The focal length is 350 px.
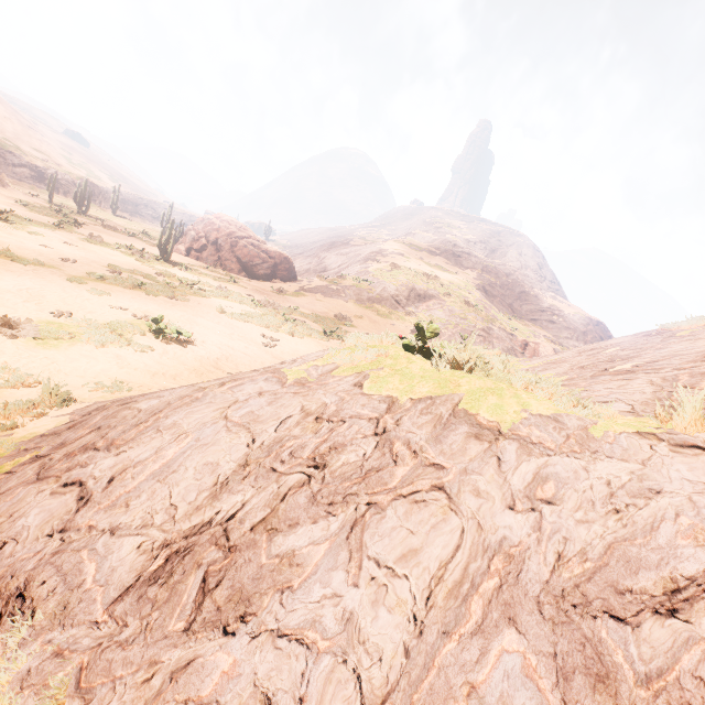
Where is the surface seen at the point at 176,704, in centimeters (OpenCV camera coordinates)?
(-92, 185, 185)

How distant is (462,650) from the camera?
5.96 feet

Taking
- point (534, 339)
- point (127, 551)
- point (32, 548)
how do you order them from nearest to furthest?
point (127, 551) → point (32, 548) → point (534, 339)

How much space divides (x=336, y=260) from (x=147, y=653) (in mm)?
54604

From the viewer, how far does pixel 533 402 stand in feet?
9.12

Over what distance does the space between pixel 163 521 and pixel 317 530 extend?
1.17 m

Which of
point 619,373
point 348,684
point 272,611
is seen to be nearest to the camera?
point 348,684

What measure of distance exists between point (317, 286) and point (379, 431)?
31.1m

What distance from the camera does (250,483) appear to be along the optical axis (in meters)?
2.65

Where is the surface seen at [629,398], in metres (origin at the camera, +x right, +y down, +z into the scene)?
(2.63, 0.43, 3.35)

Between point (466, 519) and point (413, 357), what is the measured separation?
6.16 ft

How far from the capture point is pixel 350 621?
196 cm

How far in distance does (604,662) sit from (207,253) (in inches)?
1406

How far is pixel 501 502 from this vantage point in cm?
227

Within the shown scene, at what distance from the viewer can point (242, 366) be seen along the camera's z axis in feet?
32.9

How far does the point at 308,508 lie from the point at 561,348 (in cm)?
5056

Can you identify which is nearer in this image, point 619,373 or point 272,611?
point 272,611

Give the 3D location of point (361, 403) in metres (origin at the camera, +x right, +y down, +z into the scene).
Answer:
(0.08, 0.45, 3.13)

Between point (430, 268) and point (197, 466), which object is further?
point (430, 268)

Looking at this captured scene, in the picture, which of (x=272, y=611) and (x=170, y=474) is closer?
(x=272, y=611)

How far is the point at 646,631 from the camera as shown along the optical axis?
1757mm

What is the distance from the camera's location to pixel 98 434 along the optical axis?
3396 millimetres

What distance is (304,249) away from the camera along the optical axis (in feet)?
216
